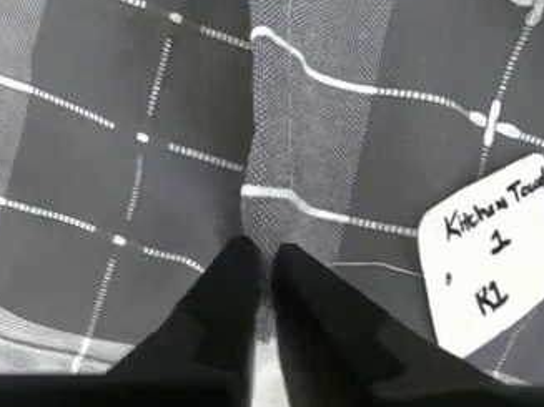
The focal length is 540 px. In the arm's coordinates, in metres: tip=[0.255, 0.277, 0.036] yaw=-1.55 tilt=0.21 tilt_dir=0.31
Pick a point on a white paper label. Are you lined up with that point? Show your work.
White paper label: at (496, 258)
Where the gripper would land: (262, 212)
Offset right in the picture ≈ 0.065 m
Offset up in the picture ≈ -0.012 m
Picture right, in the arm's axes = (cos(yaw), sin(yaw)) = (cos(-1.55), sin(-1.55)) = (0.021, -1.000)
Picture up, in the arm's axes = (-sin(yaw), cos(yaw)) = (1.000, 0.021)
Move = offset right × picture right + offset up × picture up = 0.065 × (0.021, -1.000) + (-0.012) × (1.000, 0.021) = (-0.011, -0.065) m
Target = tip + move = (0.255, 0.277) + (-0.011, -0.065) = (0.244, 0.212) m
Length of the move = √((-0.011)² + (-0.065)²) = 0.066 m
Lined up (within 0.02 m)? 0.066 ≥ 0.02, so no
